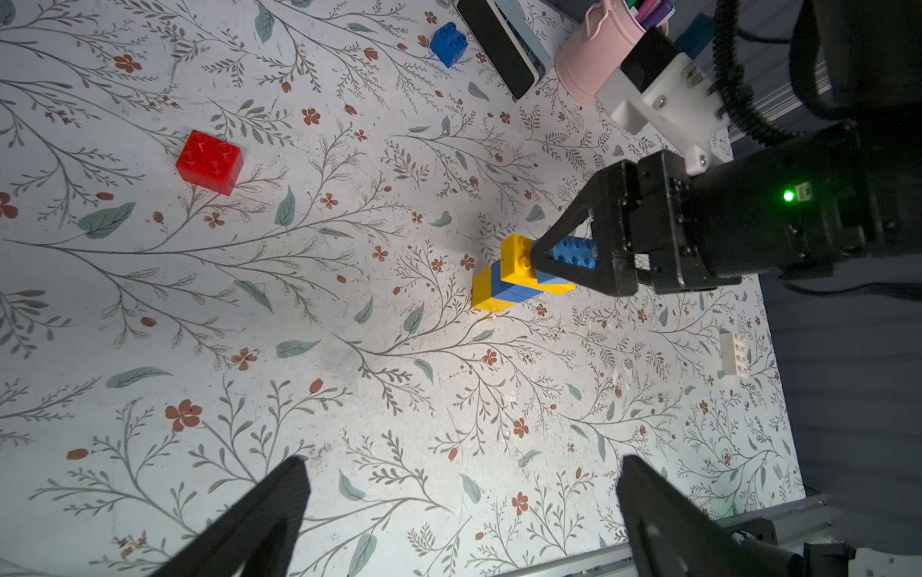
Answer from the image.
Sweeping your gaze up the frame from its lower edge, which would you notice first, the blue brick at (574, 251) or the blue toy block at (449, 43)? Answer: The blue brick.
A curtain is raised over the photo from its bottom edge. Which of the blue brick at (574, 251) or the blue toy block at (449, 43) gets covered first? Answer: The blue brick.
